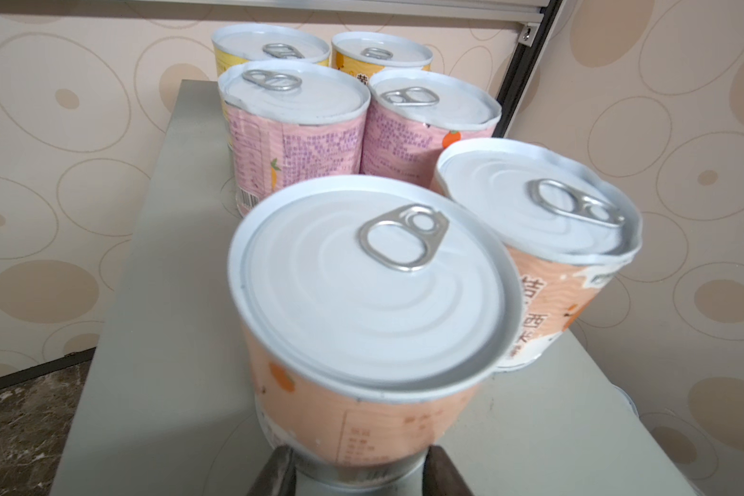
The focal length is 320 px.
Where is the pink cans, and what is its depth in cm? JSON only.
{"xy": [296, 126], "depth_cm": 14.1}
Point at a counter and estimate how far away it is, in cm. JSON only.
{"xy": [136, 353], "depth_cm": 12.4}
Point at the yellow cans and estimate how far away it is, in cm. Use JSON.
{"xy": [269, 45], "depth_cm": 20.8}
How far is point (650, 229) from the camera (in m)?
0.48
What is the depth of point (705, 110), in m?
0.41
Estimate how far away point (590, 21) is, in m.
0.48
